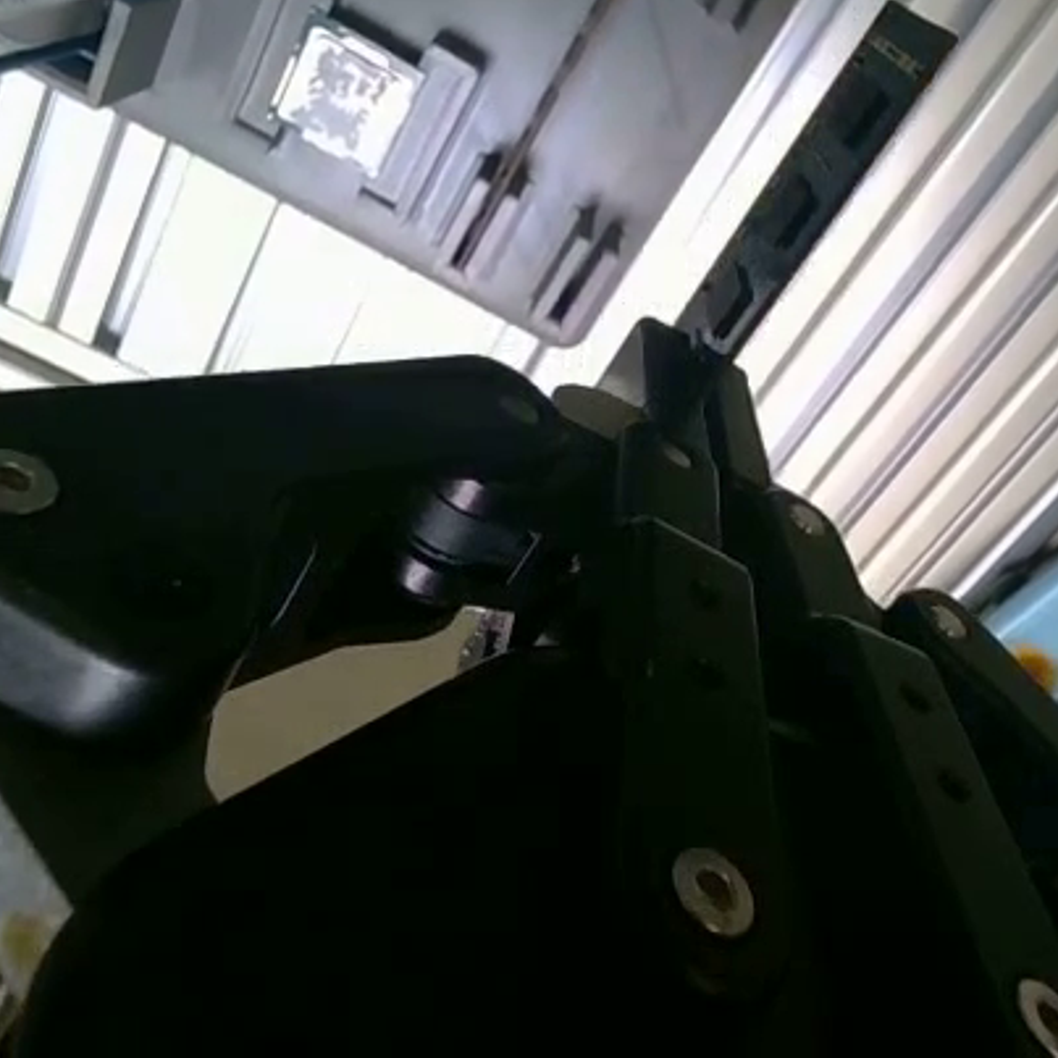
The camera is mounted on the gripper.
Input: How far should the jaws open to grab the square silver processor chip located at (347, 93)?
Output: Something like 38 mm.
